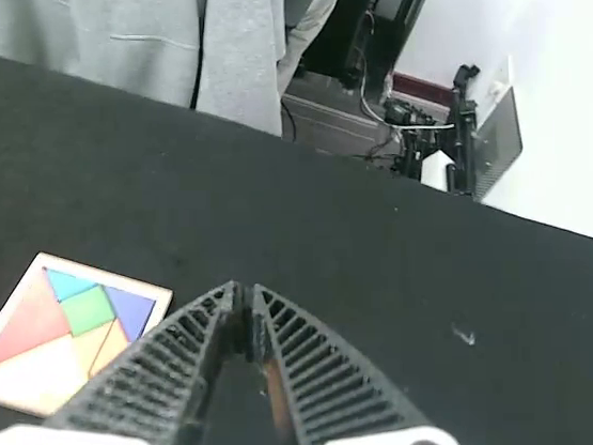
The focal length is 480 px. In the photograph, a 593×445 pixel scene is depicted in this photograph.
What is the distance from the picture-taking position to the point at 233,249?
455 mm

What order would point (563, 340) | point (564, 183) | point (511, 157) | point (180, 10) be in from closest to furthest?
point (563, 340), point (180, 10), point (564, 183), point (511, 157)

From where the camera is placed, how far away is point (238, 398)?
0.377 metres

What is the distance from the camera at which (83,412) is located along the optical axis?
0.082 metres

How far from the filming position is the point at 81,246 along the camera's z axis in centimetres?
43.0

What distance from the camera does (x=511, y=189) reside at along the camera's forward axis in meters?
1.492

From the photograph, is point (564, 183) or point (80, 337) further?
point (564, 183)

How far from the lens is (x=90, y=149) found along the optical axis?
0.493 m

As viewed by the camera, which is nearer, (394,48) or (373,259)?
(373,259)

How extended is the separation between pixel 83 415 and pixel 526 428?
0.419m

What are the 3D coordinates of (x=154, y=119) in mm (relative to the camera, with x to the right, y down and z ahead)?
(-158, -115, 532)

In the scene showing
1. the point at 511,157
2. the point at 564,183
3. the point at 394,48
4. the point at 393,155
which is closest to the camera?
the point at 564,183

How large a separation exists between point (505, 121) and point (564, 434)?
4.689ft

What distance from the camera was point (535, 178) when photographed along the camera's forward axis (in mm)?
1365

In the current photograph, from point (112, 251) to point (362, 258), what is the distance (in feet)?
0.767

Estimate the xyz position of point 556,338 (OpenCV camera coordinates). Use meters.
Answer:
(0.239, 0.107, 0.462)

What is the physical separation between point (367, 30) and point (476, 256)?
81.26 inches

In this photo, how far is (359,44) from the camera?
2339 mm

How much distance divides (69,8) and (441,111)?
1.907 metres

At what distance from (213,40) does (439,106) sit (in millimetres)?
1824

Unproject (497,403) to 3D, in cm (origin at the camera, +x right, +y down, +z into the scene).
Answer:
(16.7, 15.1, 41.6)

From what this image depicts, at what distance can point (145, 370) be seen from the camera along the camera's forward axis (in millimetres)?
94
